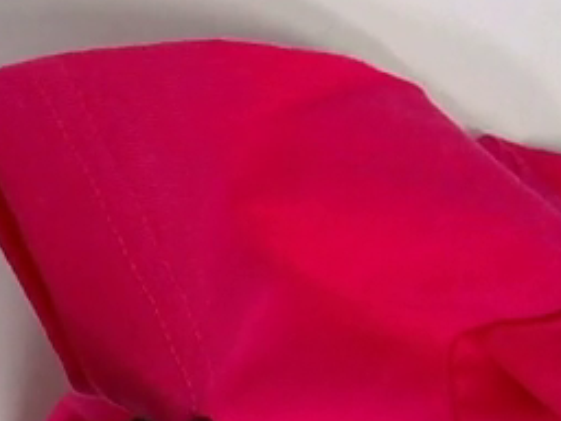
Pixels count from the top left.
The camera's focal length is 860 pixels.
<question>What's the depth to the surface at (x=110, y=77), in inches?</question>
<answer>7.0 inches</answer>
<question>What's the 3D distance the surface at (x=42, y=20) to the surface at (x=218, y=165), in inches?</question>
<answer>2.1 inches</answer>
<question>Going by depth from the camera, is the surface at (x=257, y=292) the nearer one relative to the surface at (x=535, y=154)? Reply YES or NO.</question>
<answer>YES</answer>
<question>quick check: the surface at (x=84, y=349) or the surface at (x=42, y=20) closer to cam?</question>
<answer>the surface at (x=84, y=349)</answer>
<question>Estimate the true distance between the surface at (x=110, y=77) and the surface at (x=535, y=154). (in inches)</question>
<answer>6.1 inches</answer>
